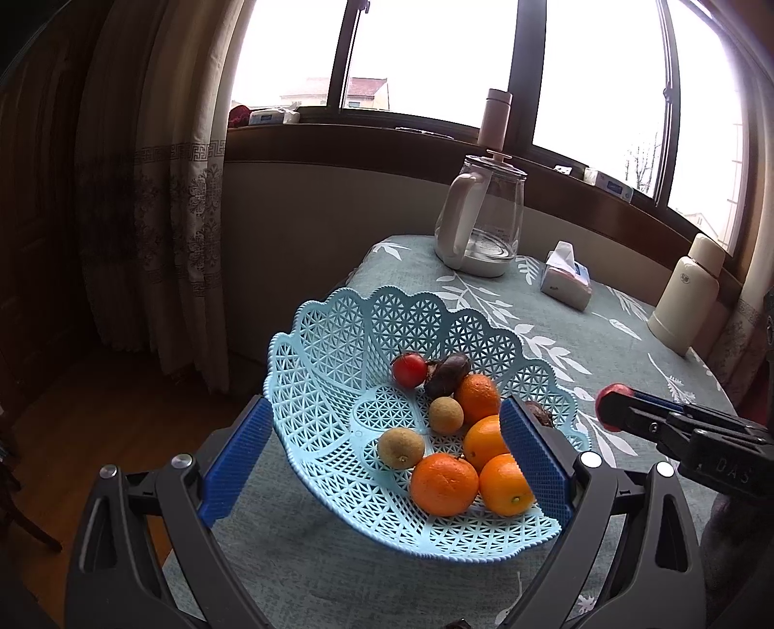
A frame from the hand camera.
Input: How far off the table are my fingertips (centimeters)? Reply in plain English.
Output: The tips are 7.2 centimeters up.
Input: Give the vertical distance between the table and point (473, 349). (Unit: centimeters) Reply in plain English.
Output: Its height is 2.0 centimeters.
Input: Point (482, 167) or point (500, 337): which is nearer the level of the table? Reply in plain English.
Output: Point (500, 337) is lower.
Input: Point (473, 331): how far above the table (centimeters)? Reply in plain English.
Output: It's 3.2 centimeters up.
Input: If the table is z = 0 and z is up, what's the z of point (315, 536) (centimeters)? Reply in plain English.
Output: It's 0.0 centimeters up.
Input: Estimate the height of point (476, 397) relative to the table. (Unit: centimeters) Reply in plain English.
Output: It's 2.6 centimeters up.
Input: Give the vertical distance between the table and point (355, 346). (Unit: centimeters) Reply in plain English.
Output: It's 2.4 centimeters up.
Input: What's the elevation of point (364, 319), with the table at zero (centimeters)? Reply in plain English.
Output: It's 3.8 centimeters up.
